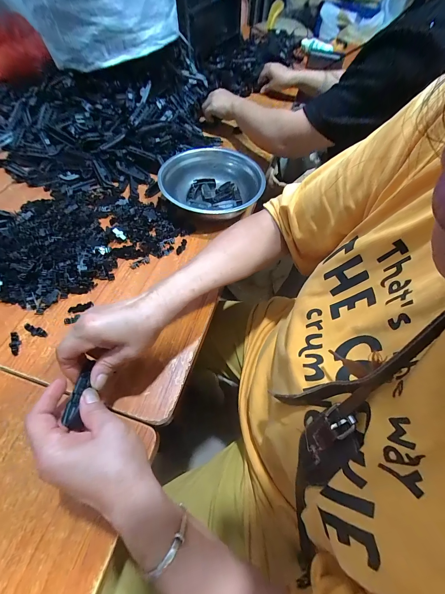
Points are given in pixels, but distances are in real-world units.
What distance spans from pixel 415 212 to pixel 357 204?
0.209 feet

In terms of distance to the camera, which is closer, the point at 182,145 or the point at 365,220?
the point at 365,220

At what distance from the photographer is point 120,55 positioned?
21.85 inches

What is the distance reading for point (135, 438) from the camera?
0.793ft

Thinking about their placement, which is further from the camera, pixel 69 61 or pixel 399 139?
pixel 69 61

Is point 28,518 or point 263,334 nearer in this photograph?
point 28,518

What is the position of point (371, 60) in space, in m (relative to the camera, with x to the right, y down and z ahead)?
(0.241, -0.383, 0.418)

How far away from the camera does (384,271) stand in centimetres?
22.6

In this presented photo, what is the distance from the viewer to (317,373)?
25.2 centimetres

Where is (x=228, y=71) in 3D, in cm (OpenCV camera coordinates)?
(2.3, -82.1, 93.6)

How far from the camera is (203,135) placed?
26.62 inches

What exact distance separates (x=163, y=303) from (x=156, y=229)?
0.240 m

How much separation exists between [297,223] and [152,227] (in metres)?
0.280

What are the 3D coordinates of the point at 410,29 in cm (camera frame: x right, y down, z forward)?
(28.3, -40.2, 38.7)

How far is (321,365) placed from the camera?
0.254m

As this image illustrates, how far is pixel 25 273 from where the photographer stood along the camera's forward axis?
0.396 meters

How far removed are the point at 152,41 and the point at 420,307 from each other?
77.9 cm

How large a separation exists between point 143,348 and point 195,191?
39.3 cm

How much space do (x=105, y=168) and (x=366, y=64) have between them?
0.517m

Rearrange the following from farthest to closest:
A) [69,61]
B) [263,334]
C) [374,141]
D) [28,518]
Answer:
[69,61], [263,334], [28,518], [374,141]

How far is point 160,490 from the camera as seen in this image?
22.3 cm

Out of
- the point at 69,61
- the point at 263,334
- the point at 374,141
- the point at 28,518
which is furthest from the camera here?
the point at 69,61

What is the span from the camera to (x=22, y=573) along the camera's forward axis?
25.0cm
